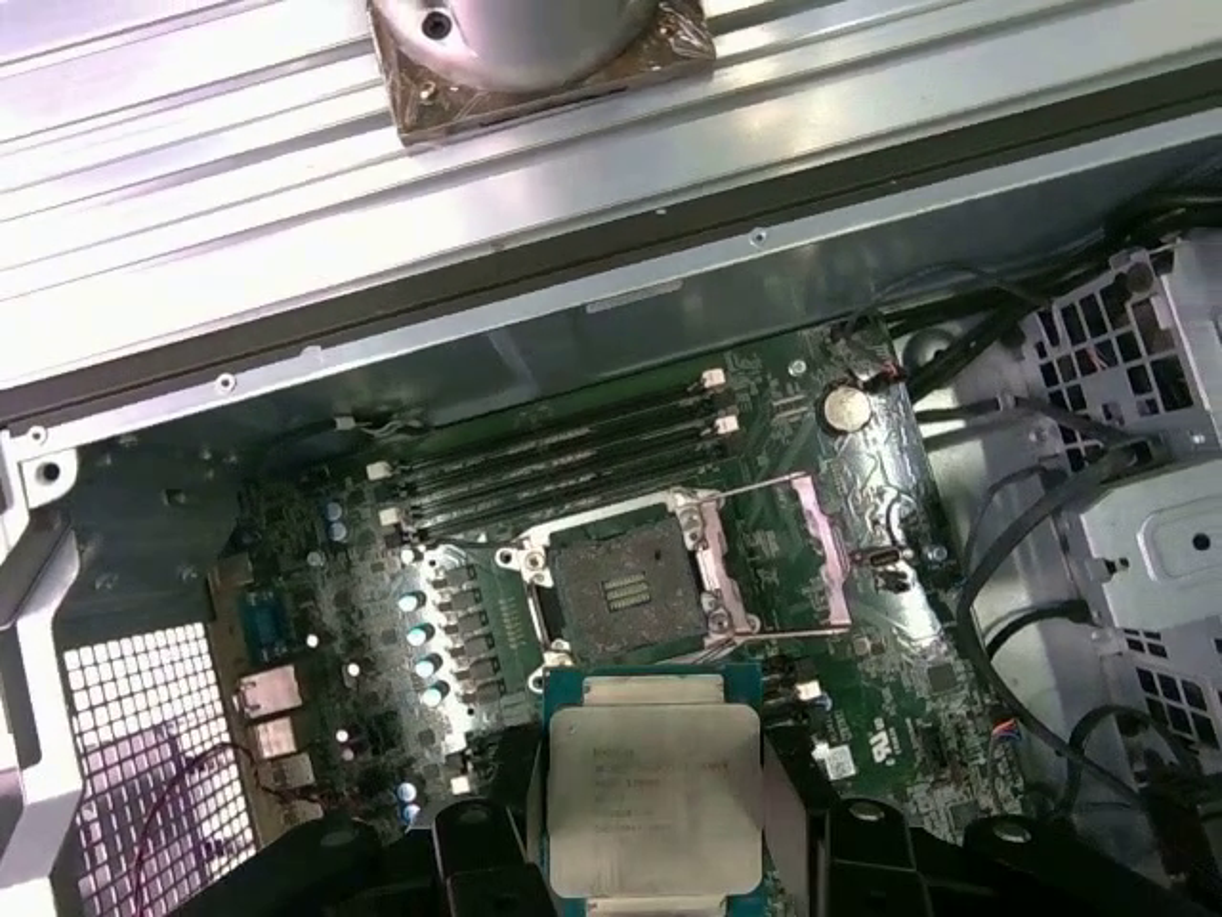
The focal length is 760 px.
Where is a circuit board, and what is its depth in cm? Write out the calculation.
Position in the image: (413, 577)
Opposite edges: (295, 733), (955, 565)
Size in the image = sqrt((955 - 295)**2 + (733 - 565)**2) = 681 px
Actual size ~ 28.8 cm
Distance from the camera = focal length * actual size / size in the image = 760 * 28.8 / 681 = 32.1 cm
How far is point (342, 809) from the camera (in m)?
0.32
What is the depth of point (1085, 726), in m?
0.31
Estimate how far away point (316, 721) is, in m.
0.32
